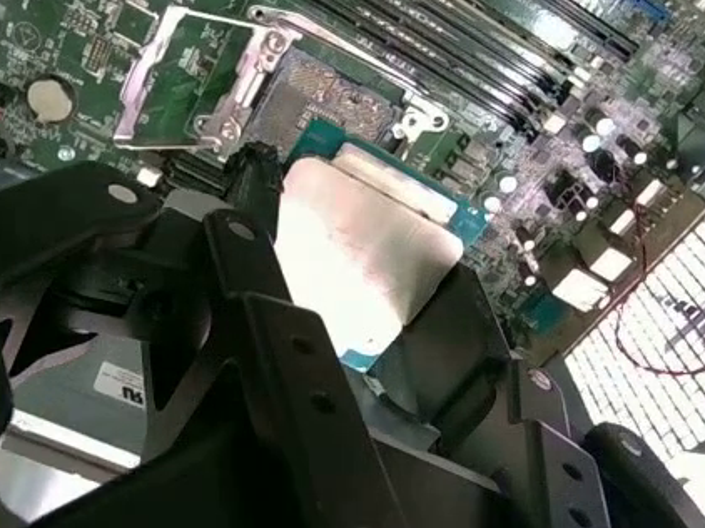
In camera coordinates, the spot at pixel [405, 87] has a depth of 0.30 m.
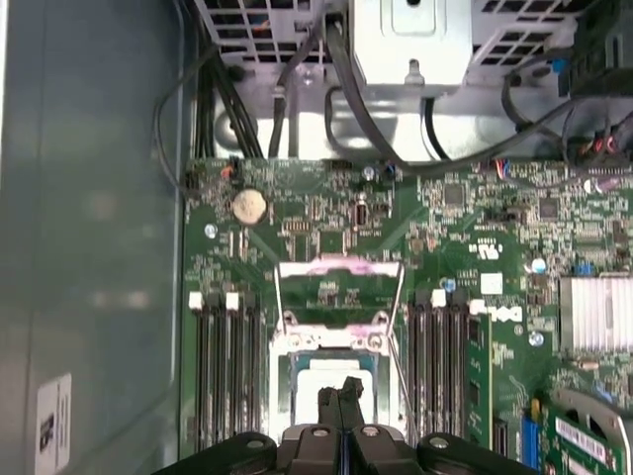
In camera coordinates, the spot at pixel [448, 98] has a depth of 0.26 m.
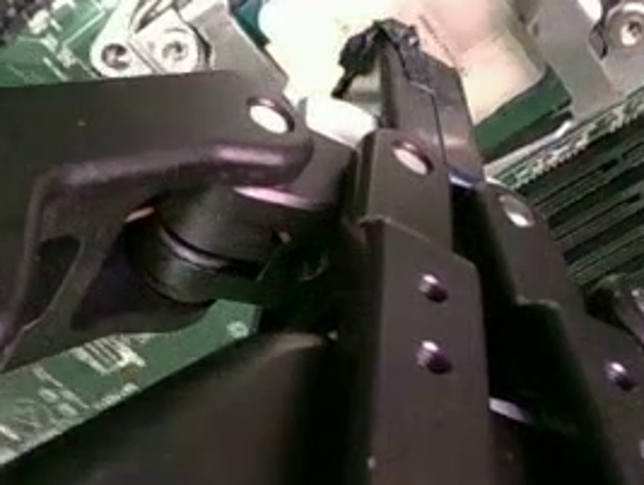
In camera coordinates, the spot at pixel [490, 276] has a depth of 0.11 m.
